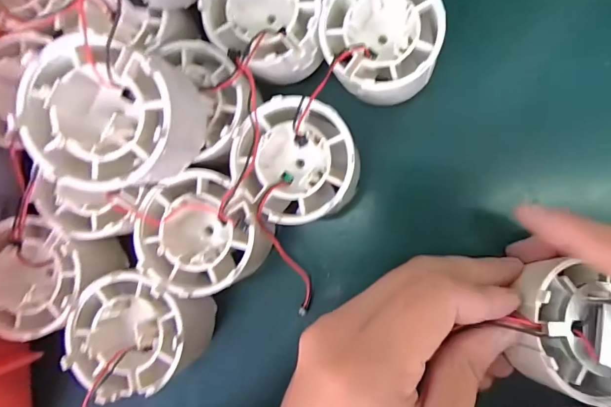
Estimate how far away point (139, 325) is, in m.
0.16
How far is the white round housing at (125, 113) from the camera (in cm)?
15.0
